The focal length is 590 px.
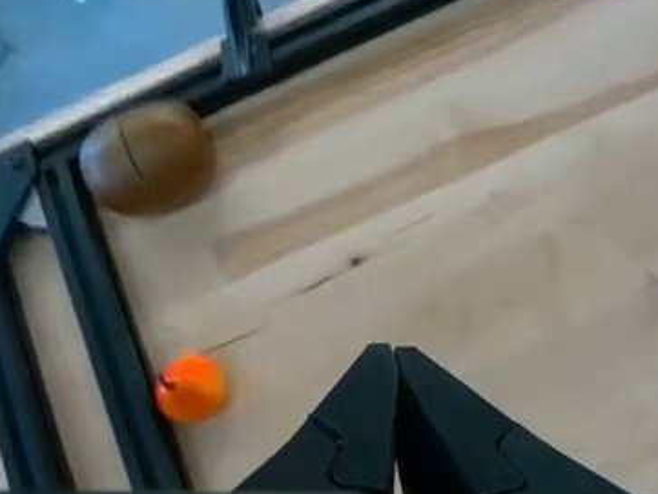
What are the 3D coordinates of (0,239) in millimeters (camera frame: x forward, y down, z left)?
(305, -3, 169)

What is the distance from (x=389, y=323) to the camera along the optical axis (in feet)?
0.94

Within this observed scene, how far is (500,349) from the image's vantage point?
274 mm

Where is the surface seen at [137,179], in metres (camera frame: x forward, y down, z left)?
(0.293, -0.033, 0.094)

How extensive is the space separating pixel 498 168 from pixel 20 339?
0.848ft

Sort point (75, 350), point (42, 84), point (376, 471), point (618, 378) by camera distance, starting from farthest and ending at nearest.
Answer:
point (42, 84)
point (75, 350)
point (618, 378)
point (376, 471)

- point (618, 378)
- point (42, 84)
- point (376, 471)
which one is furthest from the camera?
point (42, 84)

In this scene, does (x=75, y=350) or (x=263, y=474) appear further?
(x=75, y=350)

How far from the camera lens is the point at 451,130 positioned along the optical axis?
0.31 meters

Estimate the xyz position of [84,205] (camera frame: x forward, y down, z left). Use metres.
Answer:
(0.311, -0.021, 0.127)

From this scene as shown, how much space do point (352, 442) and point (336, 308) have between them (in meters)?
0.22

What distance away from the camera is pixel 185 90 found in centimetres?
31.9

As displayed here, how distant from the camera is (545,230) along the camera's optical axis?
0.29 meters

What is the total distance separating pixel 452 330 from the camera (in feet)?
0.92

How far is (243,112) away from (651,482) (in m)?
0.27

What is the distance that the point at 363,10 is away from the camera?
0.32m

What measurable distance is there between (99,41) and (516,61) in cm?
140.8

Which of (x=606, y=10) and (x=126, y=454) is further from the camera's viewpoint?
(x=606, y=10)

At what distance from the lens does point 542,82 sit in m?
0.31

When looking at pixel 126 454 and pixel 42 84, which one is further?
pixel 42 84

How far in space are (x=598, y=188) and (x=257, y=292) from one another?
17.7 cm

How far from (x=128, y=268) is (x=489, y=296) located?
7.31 inches

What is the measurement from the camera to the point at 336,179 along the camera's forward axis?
31.1cm
